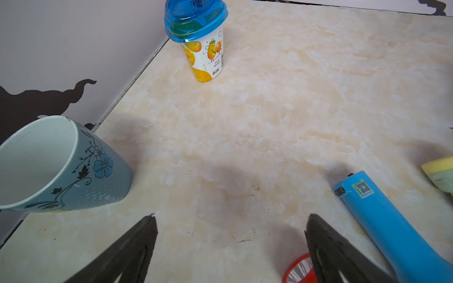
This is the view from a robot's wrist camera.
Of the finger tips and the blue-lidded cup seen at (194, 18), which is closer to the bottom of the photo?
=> The finger tips.
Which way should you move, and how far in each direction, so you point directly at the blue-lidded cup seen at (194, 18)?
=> Left: 4.6cm, then up: 12.5cm.
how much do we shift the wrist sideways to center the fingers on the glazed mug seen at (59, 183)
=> Left: 14.0cm.
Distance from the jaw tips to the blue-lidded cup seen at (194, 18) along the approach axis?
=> Around 19.8cm.
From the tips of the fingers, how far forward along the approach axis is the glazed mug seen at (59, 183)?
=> Around 3.8cm.
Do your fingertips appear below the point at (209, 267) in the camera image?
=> No.
